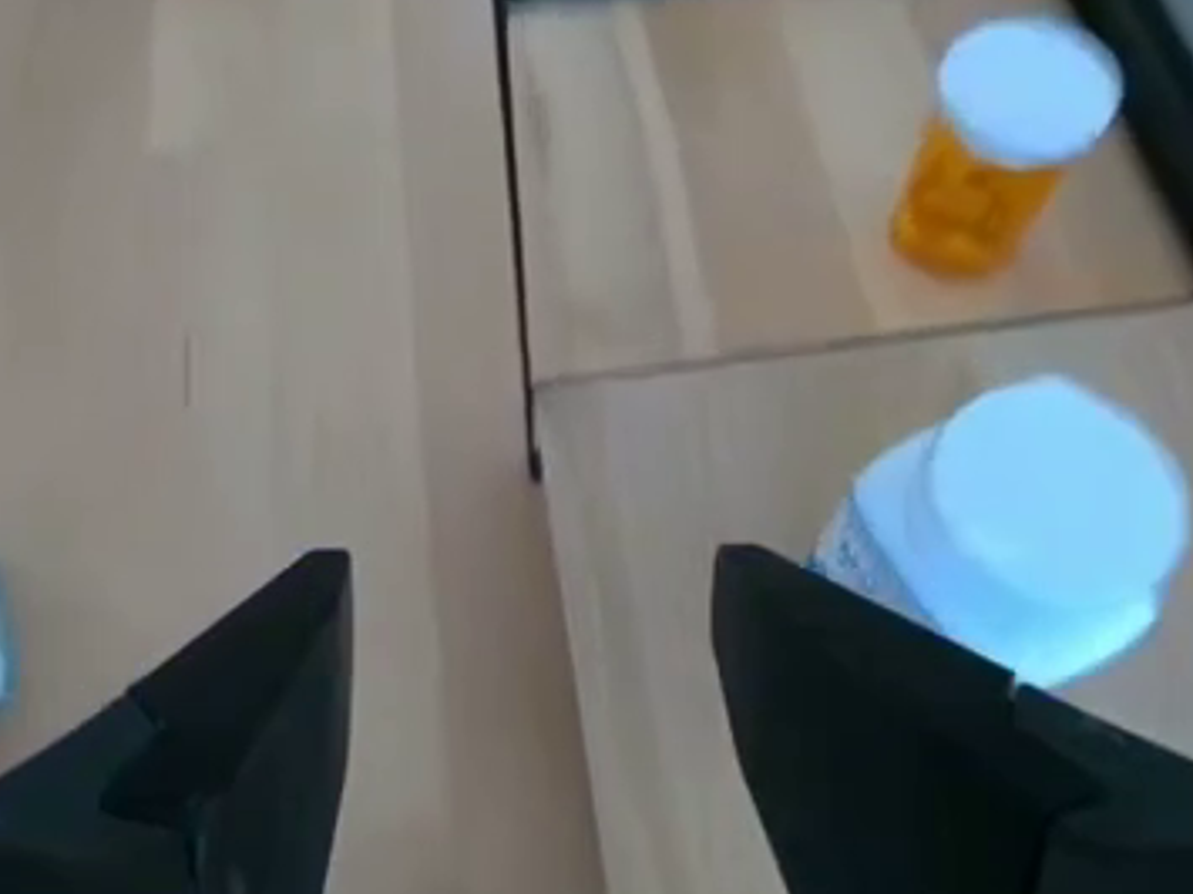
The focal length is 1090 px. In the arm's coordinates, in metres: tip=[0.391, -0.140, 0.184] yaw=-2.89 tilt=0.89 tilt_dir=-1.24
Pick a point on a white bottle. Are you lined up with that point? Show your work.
White bottle: pixel (1006, 532)
Going straight down, the gripper lands at: (561, 871)
Error right in the picture ≈ 0.071 m
Error up in the picture ≈ 0.031 m
Picture right, in the arm's axes = (cos(yaw), sin(yaw)) = (cos(-2.89), sin(-2.89)) = (-0.969, -0.249)
Picture up, in the arm's axes = (-sin(yaw), cos(yaw)) = (0.249, -0.969)
Move = error right · picture right + error up · picture up = 0.071 · (-0.969, -0.249) + 0.031 · (0.249, -0.969) = (-0.061, -0.048) m
Target = tip + move = (0.391, -0.140) + (-0.061, -0.048) = (0.330, -0.188) m
Length of the move = √((-0.061)² + (-0.048)²) = 0.078 m
Lined up (within 0.02 m)? 0.078 ≥ 0.02, so no
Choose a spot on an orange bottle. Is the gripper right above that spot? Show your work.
Orange bottle: pixel (1030, 78)
Going straight down, the gripper lands at: (561, 871)
Error right in the picture ≈ 0.134 m
Error up in the picture ≈ 0.185 m
Picture right, in the arm's axes = (cos(yaw), sin(yaw)) = (cos(-2.89), sin(-2.89)) = (-0.969, -0.249)
Picture up, in the arm's axes = (-sin(yaw), cos(yaw)) = (0.249, -0.969)
Move = error right · picture right + error up · picture up = 0.134 · (-0.969, -0.249) + 0.185 · (0.249, -0.969) = (-0.084, -0.213) m
Target = tip + move = (0.391, -0.140) + (-0.084, -0.213) = (0.307, -0.353) m
Length of the move = √((-0.084)² + (-0.213)²) = 0.229 m
Lined up (within 0.02 m)? 0.229 ≥ 0.02, so no
